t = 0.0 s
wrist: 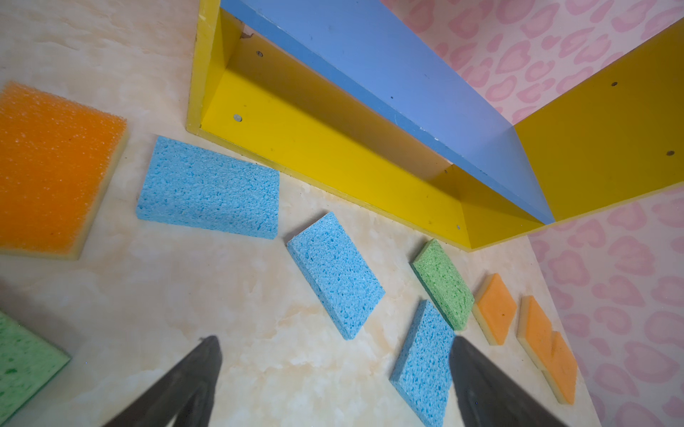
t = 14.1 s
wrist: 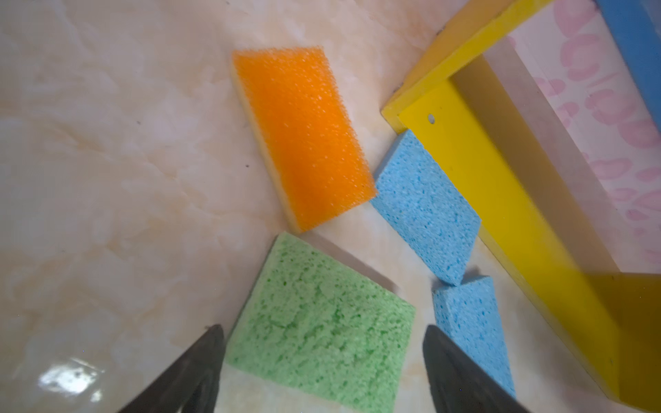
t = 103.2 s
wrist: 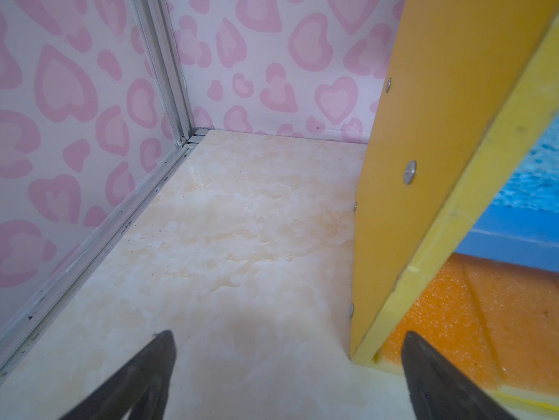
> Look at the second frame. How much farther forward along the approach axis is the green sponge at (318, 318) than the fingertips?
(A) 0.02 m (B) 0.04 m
(B)
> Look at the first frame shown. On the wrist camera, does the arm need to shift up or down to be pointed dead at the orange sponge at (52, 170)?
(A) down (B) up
(B)
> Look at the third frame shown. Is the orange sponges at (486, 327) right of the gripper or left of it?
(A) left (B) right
(B)
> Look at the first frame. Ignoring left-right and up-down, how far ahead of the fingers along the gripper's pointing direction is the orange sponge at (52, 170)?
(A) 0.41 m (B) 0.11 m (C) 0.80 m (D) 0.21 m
(B)
